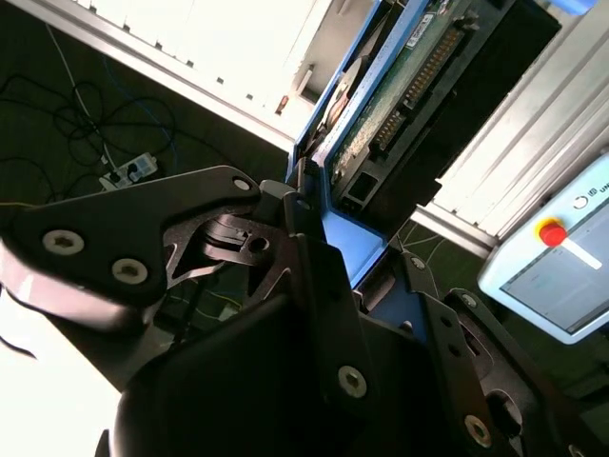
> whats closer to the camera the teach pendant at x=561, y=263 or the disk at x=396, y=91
disk
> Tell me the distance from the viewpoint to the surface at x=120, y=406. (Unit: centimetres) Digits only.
6
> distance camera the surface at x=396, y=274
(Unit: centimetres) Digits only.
12
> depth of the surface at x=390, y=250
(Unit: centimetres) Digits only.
14
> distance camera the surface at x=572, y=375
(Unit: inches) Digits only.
74
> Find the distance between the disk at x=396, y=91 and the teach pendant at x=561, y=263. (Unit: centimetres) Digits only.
52
